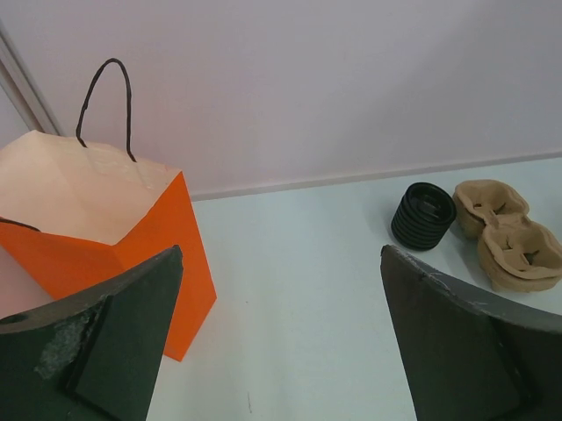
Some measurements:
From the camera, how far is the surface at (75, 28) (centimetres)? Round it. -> 46 centimetres
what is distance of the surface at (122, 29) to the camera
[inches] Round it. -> 19 inches
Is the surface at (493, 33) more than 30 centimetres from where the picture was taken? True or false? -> True
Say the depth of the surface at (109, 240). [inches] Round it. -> 22 inches
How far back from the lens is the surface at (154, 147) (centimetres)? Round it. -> 62 centimetres
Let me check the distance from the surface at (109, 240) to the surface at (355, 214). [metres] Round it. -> 0.44 metres
